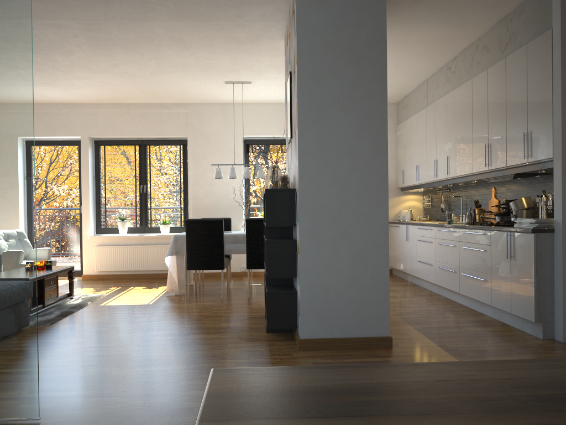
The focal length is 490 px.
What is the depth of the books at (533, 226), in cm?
401.9
